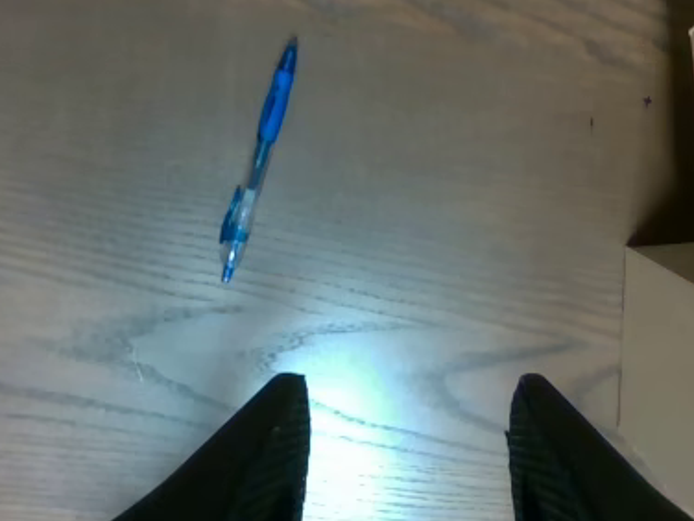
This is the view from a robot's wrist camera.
the blue pen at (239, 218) forward separation from the jaw tips along the approach axis (inches) = 9.4
the blue pen sideways correction (inches; positive means right) = -3.8
